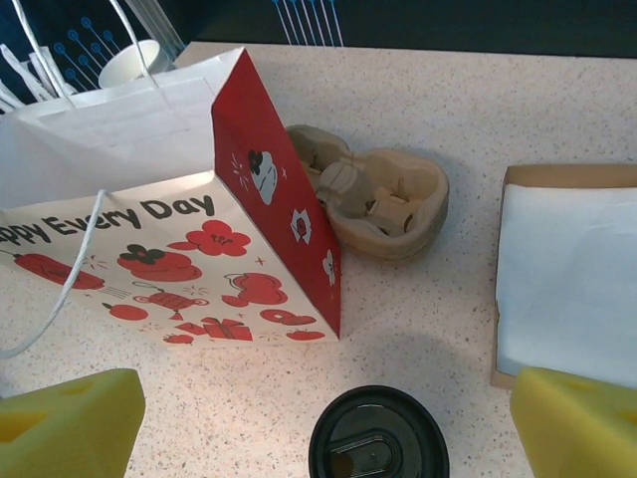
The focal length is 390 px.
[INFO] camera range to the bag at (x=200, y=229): 235 millimetres
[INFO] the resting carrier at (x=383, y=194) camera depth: 419 millimetres
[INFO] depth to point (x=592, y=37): 481 millimetres
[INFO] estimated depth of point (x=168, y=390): 434 millimetres
